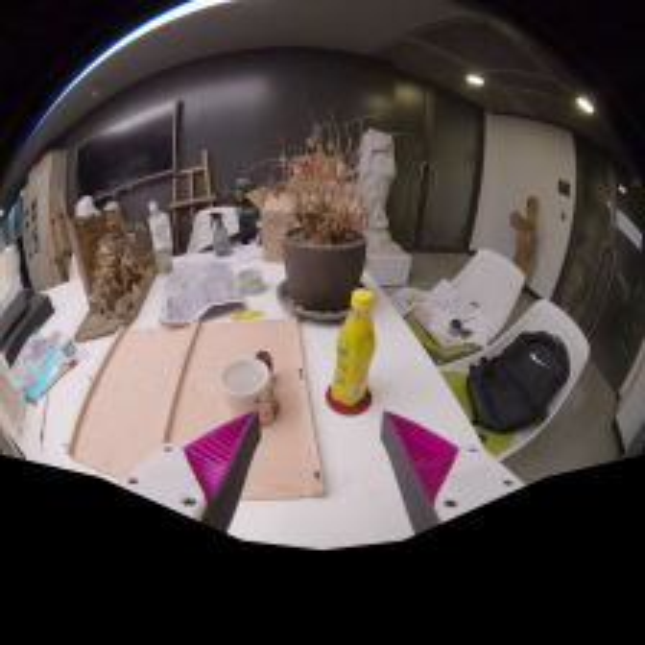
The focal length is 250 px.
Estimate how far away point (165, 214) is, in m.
1.979
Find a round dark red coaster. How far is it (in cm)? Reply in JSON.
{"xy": [367, 401], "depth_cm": 46.6}
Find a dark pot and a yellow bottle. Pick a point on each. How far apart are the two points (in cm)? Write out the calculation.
Dark pot: at (318, 277), depth ≈ 62.0 cm
Yellow bottle: at (358, 344), depth ≈ 36.8 cm
Difference across the image ≈ 15.6 cm
Depth difference = 62.0 − 36.8 = 25.2 cm
Total distance = √(difference across the image² + depth difference²) = √(15.6² + 25.2²) = 29.6 cm
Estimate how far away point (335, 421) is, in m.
0.433
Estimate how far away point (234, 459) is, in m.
0.100
